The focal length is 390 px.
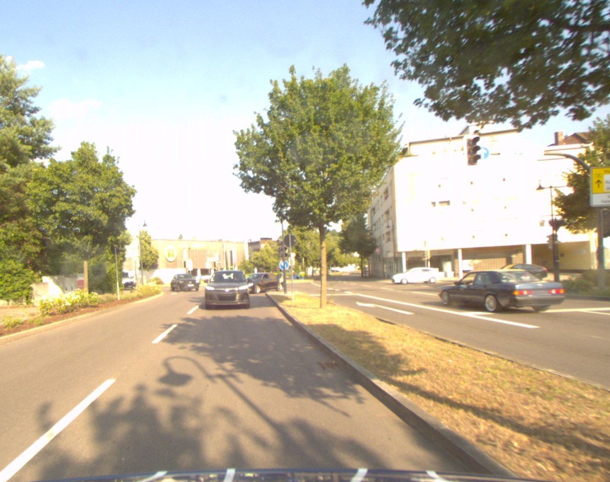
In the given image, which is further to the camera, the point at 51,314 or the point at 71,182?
the point at 71,182

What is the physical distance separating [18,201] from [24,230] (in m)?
1.31

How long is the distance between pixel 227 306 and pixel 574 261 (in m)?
42.5

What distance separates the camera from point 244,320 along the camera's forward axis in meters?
12.8

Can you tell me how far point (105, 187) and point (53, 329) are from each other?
633cm

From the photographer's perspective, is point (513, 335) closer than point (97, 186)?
Yes

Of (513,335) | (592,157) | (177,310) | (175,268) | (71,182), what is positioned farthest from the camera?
(175,268)

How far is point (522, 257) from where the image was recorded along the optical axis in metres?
45.3

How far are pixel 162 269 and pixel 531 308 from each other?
2554 inches

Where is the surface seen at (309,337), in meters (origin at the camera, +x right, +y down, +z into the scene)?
(0.03, 2.19, 8.83)

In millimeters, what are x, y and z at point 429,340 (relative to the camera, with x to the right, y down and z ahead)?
(2456, 2076, 8525)

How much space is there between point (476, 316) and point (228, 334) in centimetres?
813

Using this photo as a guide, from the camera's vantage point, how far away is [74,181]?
13.9 m

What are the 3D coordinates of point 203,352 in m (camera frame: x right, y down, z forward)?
(-2.14, 2.32, 7.73)

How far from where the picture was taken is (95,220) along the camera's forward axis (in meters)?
13.8

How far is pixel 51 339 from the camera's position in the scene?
9020 mm

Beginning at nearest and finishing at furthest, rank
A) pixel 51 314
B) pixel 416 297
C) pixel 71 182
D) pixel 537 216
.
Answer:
pixel 51 314 → pixel 71 182 → pixel 416 297 → pixel 537 216

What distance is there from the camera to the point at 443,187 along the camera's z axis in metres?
44.3

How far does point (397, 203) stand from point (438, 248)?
248 inches

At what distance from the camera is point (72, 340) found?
892cm

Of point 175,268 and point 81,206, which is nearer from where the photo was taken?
point 81,206

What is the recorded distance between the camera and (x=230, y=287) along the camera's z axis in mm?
15078

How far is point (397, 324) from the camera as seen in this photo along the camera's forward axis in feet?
37.8
